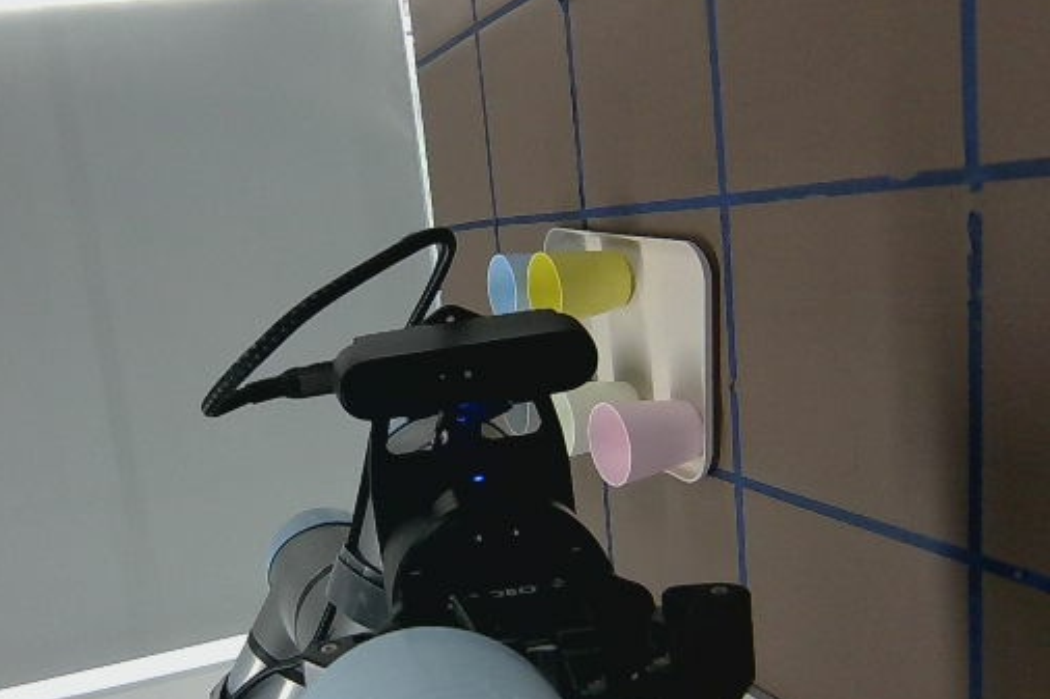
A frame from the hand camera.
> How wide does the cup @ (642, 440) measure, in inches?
2.7
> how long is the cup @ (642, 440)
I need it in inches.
3.9
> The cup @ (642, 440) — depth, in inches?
33.3
